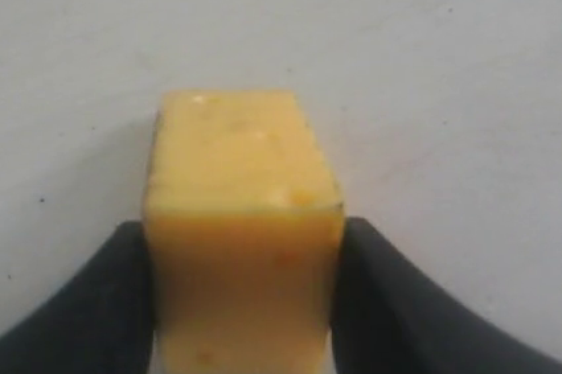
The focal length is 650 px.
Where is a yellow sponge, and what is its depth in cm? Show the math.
Location: (240, 230)
Edges: (146, 237), (341, 237)
Size in the image = 341 - 146 = 195 px
Real size ≈ 3.3 cm
Distance = focal length · real size / size in the image = 650 · 3.3 / 195 = 11.0 cm
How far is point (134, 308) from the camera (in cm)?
10.4
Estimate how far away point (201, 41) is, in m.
0.19
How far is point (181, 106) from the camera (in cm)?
14.7
